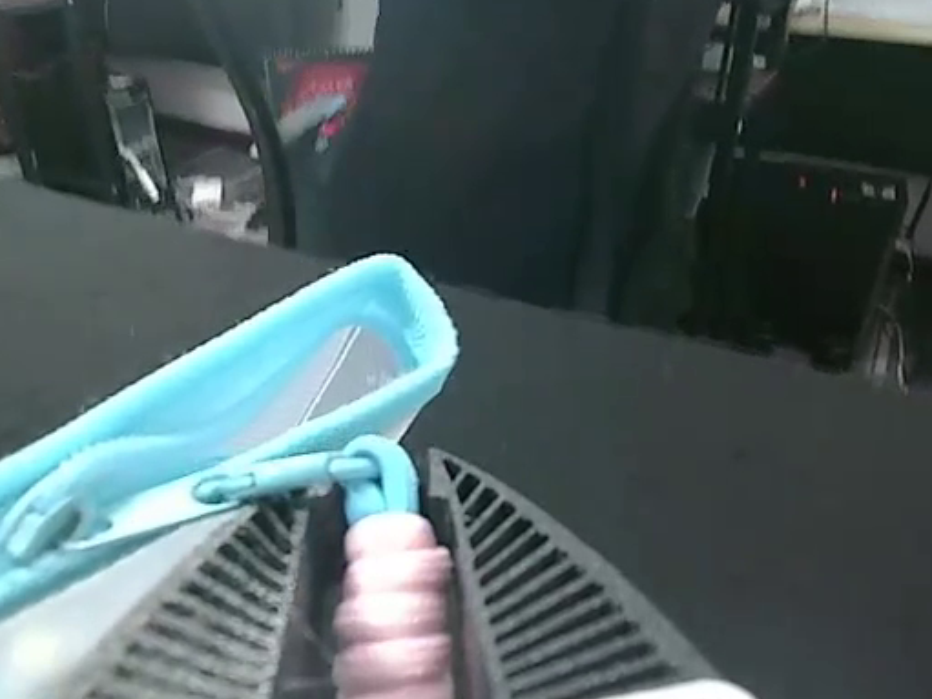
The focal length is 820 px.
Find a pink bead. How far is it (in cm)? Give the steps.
Pixel: (391, 632)
Opposite edges: (338, 645), (451, 645)
Apparent span = 451 - 338 = 113 px
Physical span ≈ 1.5 cm
Depth = focal length * physical span / apparent span = 820 * 1.5 / 113 = 10.9 cm
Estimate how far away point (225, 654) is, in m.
0.089
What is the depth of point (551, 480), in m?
0.352
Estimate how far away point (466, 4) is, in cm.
73.5
